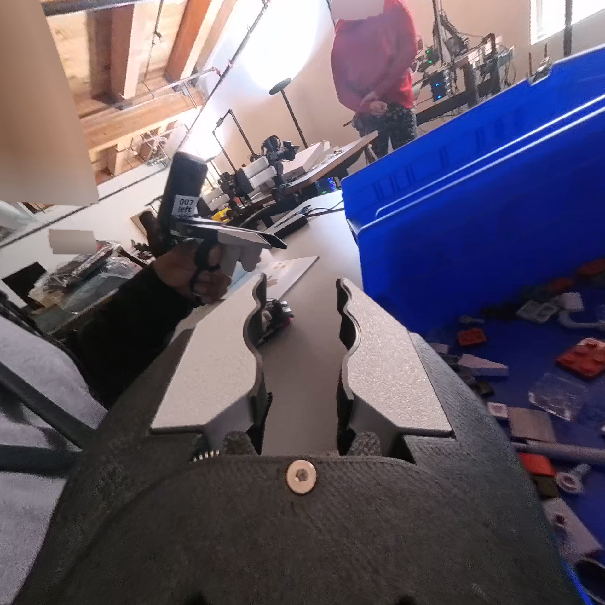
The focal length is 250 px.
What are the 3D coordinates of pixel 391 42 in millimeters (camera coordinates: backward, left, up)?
(-1643, -574, 1686)

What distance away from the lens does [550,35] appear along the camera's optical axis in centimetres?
231.0

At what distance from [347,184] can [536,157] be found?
245 millimetres

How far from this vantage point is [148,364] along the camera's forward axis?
15.38 inches

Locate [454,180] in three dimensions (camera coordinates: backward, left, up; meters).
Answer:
(-0.178, -0.106, 0.086)

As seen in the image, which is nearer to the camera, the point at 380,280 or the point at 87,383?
the point at 380,280

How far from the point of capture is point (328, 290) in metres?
0.347

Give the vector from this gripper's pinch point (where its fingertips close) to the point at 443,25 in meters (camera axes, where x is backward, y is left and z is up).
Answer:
(-2.023, -1.213, 2.355)

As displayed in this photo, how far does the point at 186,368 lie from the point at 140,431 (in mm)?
20

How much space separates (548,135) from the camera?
0.151 metres

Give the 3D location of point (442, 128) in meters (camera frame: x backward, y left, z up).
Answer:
(-0.333, -0.184, 0.228)

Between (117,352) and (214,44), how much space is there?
6233mm

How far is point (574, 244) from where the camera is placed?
0.178 m

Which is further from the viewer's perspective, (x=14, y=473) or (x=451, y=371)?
(x=14, y=473)

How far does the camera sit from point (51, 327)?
153.3 centimetres

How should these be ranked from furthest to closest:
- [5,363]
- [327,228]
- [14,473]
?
1. [327,228]
2. [5,363]
3. [14,473]

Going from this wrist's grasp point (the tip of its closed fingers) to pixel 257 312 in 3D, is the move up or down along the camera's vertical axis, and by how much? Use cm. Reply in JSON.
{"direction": "down", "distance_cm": 1.9}

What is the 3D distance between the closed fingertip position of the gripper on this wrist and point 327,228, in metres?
0.442

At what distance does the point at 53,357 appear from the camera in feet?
0.770

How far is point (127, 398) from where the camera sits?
68mm

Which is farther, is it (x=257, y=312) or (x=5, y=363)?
(x=5, y=363)

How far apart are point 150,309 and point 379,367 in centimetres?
38.2

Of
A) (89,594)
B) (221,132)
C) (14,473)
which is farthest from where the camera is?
(221,132)

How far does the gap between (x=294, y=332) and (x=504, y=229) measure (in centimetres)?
21.7

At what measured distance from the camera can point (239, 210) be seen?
193.8cm

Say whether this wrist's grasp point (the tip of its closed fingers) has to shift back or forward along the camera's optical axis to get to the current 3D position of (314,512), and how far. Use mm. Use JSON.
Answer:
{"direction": "back", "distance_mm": 107}

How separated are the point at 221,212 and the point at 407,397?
2.820 metres
